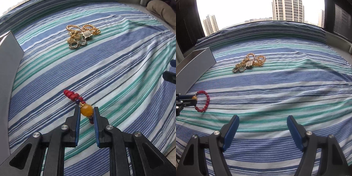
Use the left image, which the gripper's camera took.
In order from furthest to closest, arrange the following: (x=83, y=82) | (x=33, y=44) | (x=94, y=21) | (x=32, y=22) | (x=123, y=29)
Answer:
(x=32, y=22) > (x=94, y=21) > (x=123, y=29) > (x=33, y=44) > (x=83, y=82)

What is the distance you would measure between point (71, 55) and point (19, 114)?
7.69 inches

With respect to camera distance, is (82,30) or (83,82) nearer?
(83,82)

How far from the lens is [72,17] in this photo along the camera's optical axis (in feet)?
1.099

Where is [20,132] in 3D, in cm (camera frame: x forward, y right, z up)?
(14.7, -14.8, -10.0)

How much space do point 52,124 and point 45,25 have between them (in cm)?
40.5

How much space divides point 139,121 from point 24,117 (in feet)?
0.802

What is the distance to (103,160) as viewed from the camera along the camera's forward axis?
0.427 ft

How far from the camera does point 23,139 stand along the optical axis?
14.1 cm

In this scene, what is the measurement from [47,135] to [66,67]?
17.4 centimetres

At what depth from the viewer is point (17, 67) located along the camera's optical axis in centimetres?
21.2

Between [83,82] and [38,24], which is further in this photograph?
[38,24]

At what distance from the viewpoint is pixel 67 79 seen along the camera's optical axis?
0.655ft

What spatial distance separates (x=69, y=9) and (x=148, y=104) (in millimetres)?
597

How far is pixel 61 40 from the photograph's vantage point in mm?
257

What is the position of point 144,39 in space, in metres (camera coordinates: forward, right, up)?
(0.265, 0.210, 0.177)

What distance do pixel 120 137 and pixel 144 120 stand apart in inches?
5.32

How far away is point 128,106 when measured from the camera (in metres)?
0.172

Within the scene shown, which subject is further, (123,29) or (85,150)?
(123,29)

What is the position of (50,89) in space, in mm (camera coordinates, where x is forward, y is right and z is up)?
(190, -81, -3)

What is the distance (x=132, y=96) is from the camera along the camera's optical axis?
0.180 meters

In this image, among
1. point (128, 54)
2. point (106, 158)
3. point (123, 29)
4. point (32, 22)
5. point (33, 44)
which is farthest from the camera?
point (32, 22)

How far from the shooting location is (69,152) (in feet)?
0.452
